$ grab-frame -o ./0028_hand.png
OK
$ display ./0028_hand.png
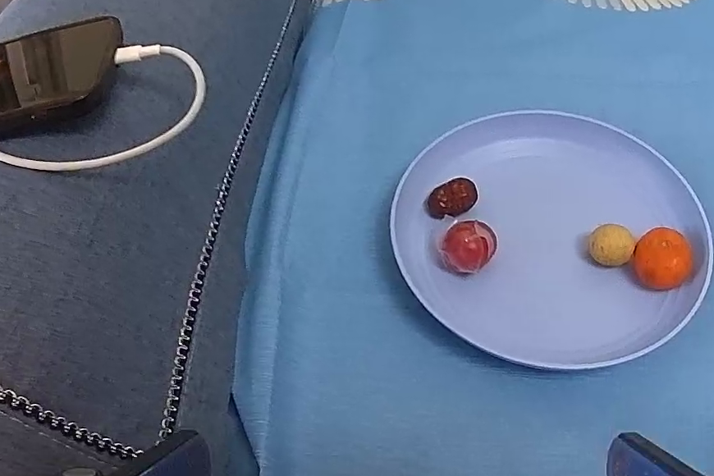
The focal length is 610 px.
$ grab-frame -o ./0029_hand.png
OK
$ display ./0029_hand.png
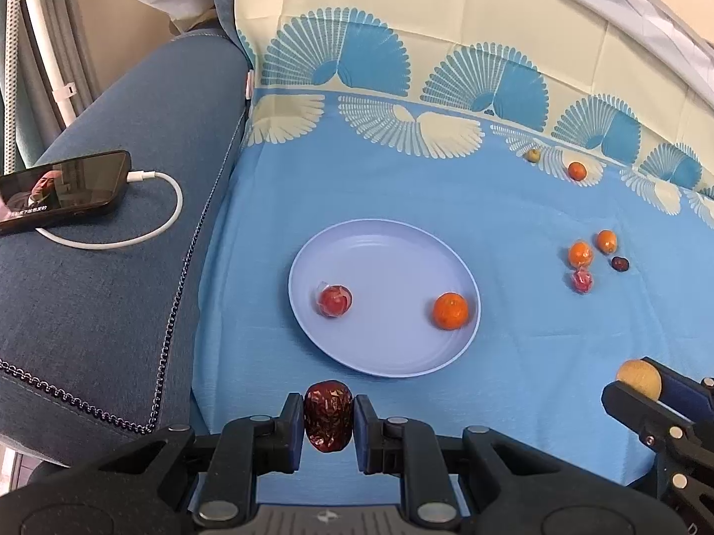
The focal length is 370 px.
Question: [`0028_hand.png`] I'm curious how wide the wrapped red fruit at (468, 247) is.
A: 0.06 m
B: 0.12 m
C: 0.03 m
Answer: C: 0.03 m

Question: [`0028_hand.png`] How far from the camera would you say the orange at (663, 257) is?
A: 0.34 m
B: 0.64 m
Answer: A: 0.34 m

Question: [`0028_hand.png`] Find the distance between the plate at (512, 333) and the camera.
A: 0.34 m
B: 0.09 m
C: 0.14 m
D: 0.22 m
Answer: A: 0.34 m

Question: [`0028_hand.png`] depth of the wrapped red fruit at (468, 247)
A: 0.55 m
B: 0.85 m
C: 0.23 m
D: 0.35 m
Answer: D: 0.35 m

